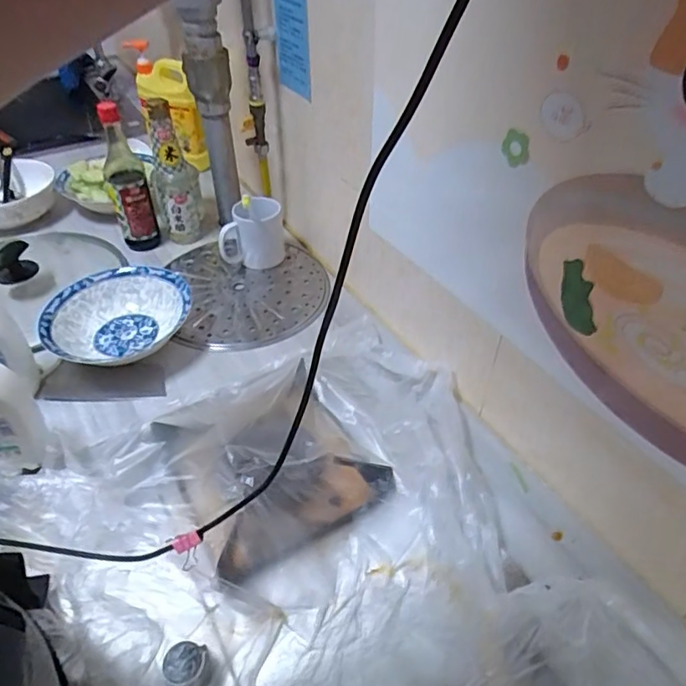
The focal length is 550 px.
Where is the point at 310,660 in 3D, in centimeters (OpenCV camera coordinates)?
(-3.0, 29.6, 51.8)

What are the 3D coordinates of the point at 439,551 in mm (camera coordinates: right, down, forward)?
(95, 206, 545)

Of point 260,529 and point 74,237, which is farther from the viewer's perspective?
point 74,237

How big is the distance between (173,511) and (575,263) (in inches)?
19.30

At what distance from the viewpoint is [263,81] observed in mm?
890

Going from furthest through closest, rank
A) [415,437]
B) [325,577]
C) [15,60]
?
1. [415,437]
2. [325,577]
3. [15,60]

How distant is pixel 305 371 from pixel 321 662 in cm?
32.7

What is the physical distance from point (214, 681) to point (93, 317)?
0.557m

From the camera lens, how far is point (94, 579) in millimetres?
548

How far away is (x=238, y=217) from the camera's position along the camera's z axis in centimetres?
90.8

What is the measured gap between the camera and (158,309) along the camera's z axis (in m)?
0.858

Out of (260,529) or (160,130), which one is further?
(160,130)

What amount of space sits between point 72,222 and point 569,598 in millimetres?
1006

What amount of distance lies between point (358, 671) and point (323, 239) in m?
0.762

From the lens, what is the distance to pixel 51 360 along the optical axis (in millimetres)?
792

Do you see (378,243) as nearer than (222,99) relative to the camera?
Yes

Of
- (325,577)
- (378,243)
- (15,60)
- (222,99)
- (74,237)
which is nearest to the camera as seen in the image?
(15,60)

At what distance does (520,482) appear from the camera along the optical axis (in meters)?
0.672

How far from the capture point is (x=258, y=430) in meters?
0.610

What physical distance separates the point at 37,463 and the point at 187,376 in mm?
214

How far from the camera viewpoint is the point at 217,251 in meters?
0.985

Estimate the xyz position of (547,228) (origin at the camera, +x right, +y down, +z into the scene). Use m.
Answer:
(0.198, -0.111, 0.530)

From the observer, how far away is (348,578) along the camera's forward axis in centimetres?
57.1
